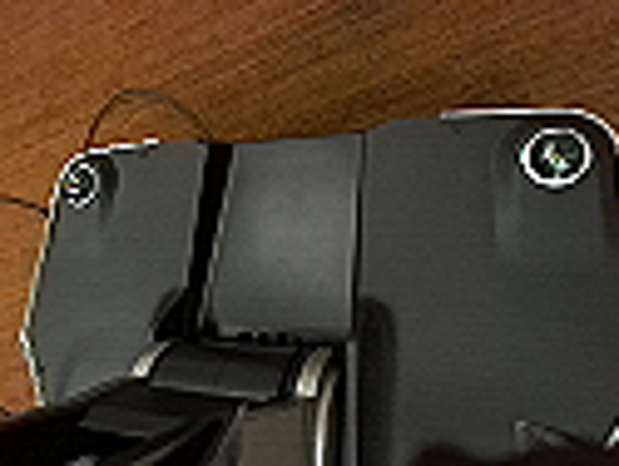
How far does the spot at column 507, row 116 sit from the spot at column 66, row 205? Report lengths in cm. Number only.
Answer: 52.6
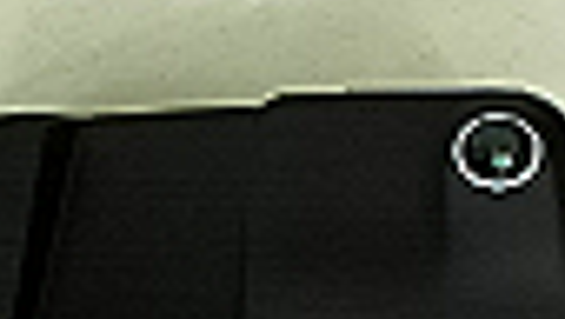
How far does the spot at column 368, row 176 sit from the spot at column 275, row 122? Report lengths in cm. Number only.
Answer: 8.2
